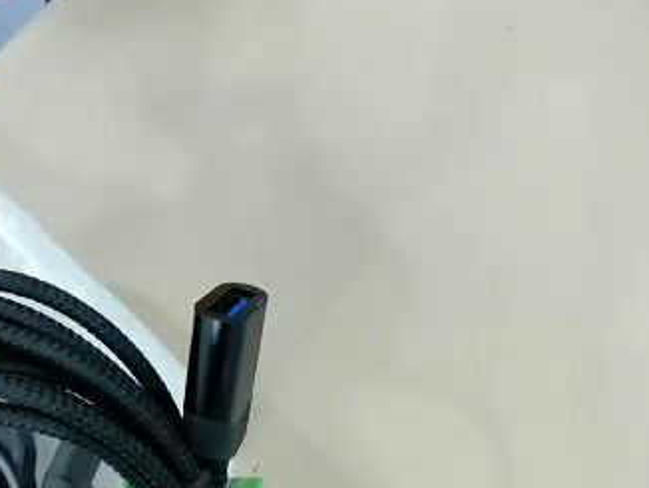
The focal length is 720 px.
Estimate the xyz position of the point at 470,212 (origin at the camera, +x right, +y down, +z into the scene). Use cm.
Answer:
(6.8, -1.6, 33.1)

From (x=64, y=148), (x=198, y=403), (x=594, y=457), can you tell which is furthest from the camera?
(x=64, y=148)

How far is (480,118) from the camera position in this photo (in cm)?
34.1

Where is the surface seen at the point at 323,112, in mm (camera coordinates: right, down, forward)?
(1, -64, 351)

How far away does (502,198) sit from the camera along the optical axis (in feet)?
1.086

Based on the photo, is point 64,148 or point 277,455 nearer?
point 277,455

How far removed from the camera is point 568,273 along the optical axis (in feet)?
1.049

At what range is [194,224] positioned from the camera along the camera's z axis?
1.133 ft

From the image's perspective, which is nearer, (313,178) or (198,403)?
(198,403)

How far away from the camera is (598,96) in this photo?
338 millimetres

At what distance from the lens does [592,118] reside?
1.100 ft

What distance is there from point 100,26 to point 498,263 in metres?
0.246

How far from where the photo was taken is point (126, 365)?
133mm

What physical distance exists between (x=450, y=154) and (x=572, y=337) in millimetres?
101

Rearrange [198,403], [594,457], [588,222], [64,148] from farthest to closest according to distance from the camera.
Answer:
[64,148], [588,222], [594,457], [198,403]

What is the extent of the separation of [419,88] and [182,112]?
0.119 m

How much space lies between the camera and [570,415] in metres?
0.305

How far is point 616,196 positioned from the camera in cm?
32.5

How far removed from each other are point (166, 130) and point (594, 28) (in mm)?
227

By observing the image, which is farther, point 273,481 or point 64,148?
point 64,148

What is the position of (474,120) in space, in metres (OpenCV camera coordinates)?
(0.073, -0.060, 0.341)

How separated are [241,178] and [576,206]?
160mm

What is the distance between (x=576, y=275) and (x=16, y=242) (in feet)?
0.779
